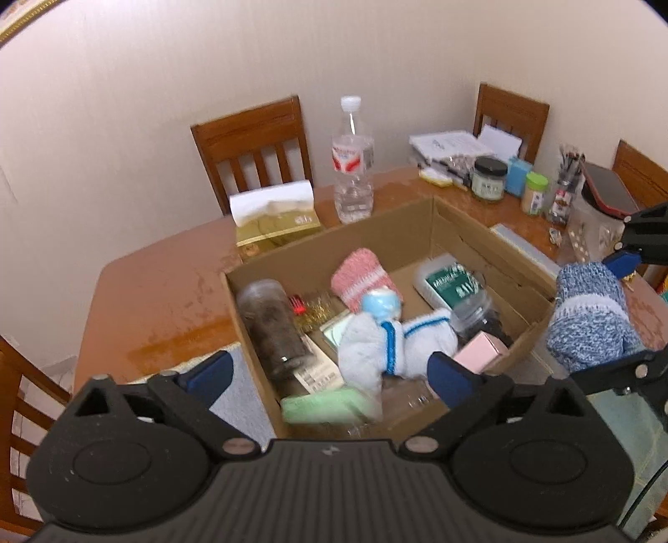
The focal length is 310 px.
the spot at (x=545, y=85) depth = 32.2 inches
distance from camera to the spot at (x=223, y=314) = 16.8 inches
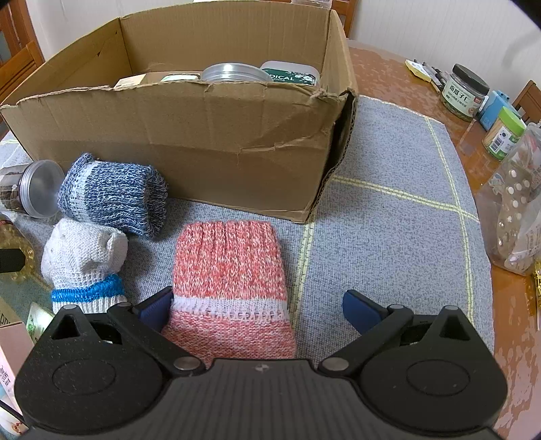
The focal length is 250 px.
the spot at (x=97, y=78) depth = 9.0 inches
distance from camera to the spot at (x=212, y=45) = 9.9 inches
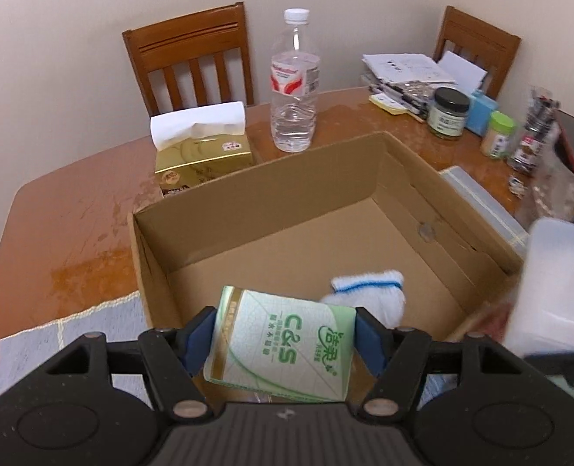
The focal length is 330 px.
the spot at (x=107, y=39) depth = 30.0 inches
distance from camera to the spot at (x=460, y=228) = 11.5 inches
